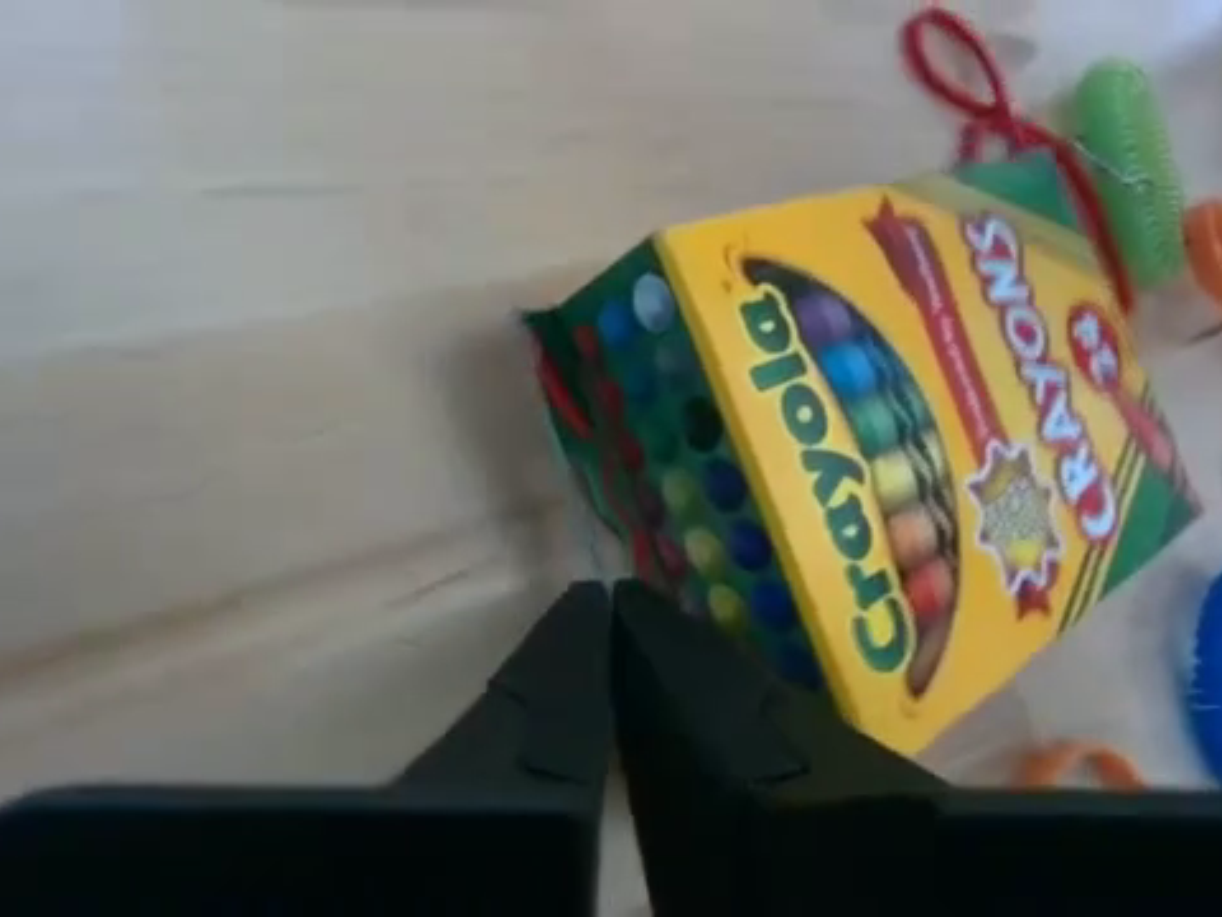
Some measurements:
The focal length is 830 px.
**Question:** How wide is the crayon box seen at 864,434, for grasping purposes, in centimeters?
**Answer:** 7.0 cm.

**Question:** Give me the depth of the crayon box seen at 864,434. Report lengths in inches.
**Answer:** 4.2 in.

